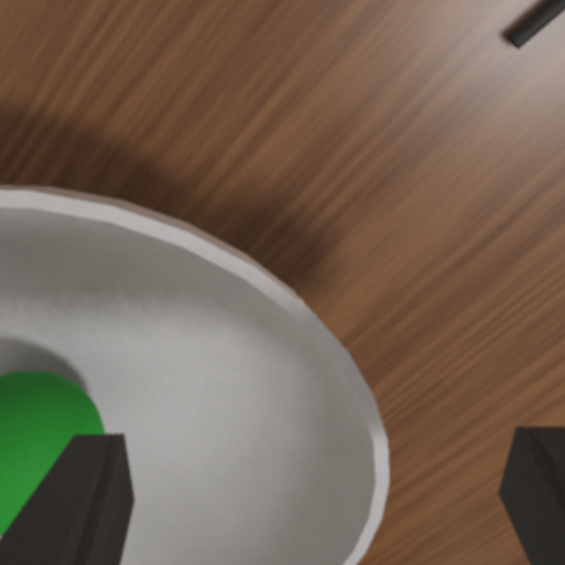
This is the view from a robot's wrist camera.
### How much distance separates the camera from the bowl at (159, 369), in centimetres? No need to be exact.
16 cm

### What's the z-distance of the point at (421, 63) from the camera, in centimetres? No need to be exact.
12 cm

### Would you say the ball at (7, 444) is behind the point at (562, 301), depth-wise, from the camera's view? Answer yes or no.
no

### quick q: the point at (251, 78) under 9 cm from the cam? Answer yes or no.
no

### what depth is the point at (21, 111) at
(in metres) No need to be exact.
0.13 m

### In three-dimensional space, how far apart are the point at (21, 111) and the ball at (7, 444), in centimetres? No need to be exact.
7 cm

